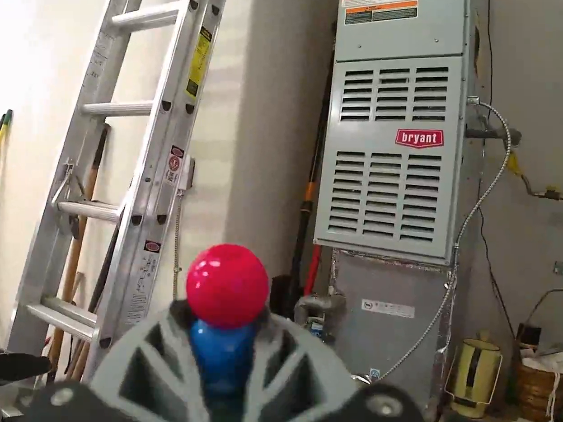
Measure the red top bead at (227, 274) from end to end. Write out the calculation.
Real span ≈ 2.0 cm
Endpoints: (227, 244), (227, 329)
Apparent span = 329 − 244 = 85 px
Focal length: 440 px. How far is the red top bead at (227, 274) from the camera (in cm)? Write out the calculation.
Distance from the camera = focal length × real span / apparent span = 440 × 2.0 / 85 = 10.4 cm
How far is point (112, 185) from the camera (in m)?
1.664
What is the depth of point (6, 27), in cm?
226.7
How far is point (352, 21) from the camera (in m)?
1.196
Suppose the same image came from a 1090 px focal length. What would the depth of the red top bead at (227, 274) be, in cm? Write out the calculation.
Distance from the camera = focal length × real span / apparent span = 1090 × 2.0 / 85 = 25.6 cm
